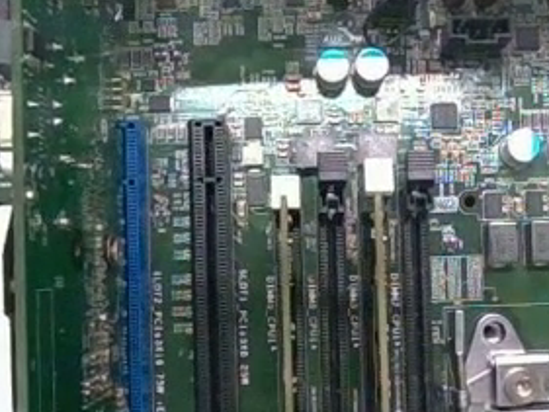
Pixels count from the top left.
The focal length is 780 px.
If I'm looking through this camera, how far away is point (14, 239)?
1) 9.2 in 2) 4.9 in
2) 4.9 in
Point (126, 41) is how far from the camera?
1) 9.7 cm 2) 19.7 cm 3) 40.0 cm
2) 19.7 cm
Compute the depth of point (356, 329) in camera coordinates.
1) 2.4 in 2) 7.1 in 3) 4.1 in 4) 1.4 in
2) 7.1 in
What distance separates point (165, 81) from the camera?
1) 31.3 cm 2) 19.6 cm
2) 19.6 cm
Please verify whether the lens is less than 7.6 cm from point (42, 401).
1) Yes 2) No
2) No
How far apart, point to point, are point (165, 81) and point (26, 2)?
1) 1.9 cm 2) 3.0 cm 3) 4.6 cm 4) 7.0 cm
4) 7.0 cm
